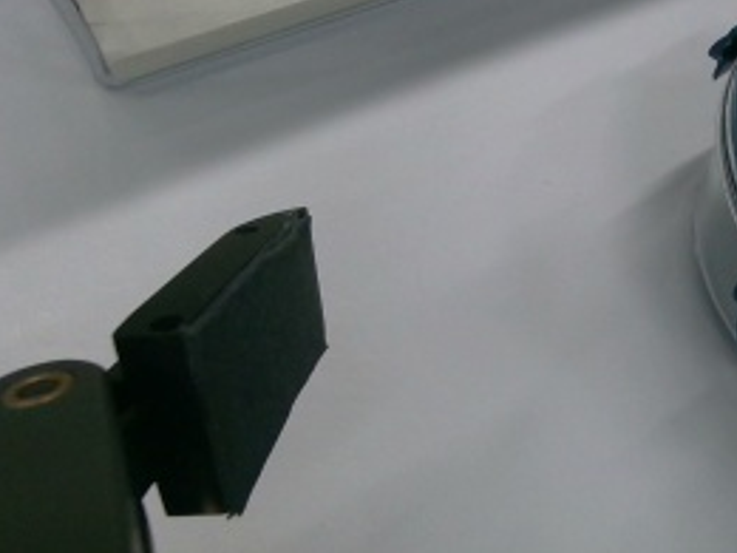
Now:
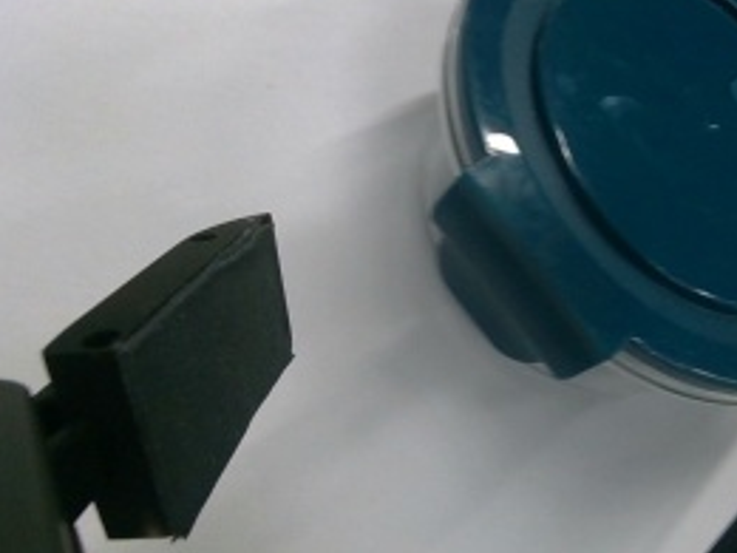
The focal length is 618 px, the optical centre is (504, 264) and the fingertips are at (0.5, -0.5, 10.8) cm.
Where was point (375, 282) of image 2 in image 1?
[662, 350]
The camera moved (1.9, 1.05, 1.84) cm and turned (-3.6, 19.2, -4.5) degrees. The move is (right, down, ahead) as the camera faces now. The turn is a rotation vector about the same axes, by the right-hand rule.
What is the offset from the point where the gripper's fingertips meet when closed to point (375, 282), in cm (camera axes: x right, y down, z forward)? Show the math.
Match in image 1: (662, 350)
Lens distortion: small
With the camera's turn undone = (662, 350) rotated by (3.6, -19.2, 4.5) degrees = (446, 312)
Parallax in x = 446 - 375 = 71 px
Pixels from centre = 446 - 504 = -58 px
Depth = (focal length * move right - pixels from centre * move ahead) / parallax = (618 * 1.9 - (-58) * 1.84) / 71 = (1174.2 - (-106.72)) / 71 = 1280.92 / 71 = 18.0 cm
Right of the camera = (x - centre x) * depth / focal length = (375 - 504) * 18.0 / 618 = -3.8 cm
Down from the camera = (y - centre y) * depth / focal length = (282 - 264) * 18.0 / 618 = 0.5 cm
Offset = (right, down, depth) - fingertips = (-3.8, 0.5, 18.0) - (0.5, -0.5, 10.8) = (-4.3, 1.0, 7.2) cm
Would closing now pinch that exact spot? no
